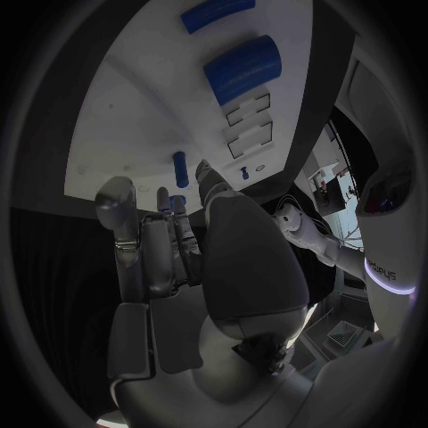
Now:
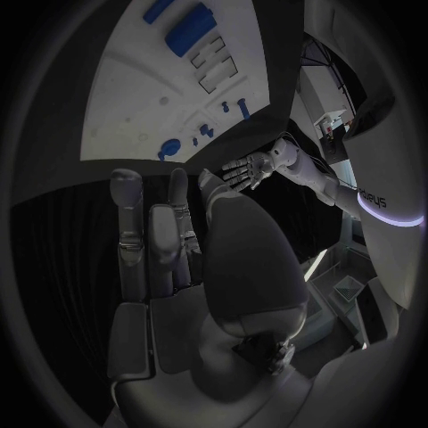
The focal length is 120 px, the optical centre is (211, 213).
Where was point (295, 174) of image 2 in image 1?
[298, 238]
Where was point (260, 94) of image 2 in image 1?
[278, 161]
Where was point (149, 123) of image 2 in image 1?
[154, 177]
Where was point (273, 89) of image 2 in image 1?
[290, 157]
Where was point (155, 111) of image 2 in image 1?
[164, 165]
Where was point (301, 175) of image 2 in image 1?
[304, 239]
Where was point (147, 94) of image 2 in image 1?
[159, 141]
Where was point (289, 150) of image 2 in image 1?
[295, 216]
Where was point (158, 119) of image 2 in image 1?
[166, 174]
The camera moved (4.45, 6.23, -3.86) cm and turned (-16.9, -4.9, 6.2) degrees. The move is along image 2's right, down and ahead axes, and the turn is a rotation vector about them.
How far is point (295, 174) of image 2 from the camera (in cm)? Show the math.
Match in image 1: (298, 238)
Lens distortion: too large to triangulate
Depth by eye: about 40.8 cm
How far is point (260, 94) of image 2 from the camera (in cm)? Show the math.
Match in image 1: (278, 161)
Lens distortion: too large to triangulate
Depth by eye: about 25.2 cm
